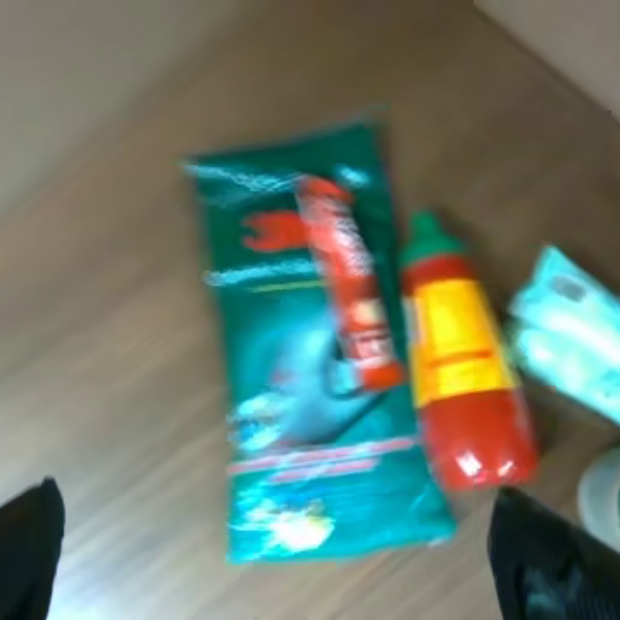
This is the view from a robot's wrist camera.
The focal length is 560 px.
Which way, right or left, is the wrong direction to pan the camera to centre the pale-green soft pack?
left
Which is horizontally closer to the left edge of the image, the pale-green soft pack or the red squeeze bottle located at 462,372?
the red squeeze bottle
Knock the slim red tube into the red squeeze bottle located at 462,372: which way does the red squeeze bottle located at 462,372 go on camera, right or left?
right
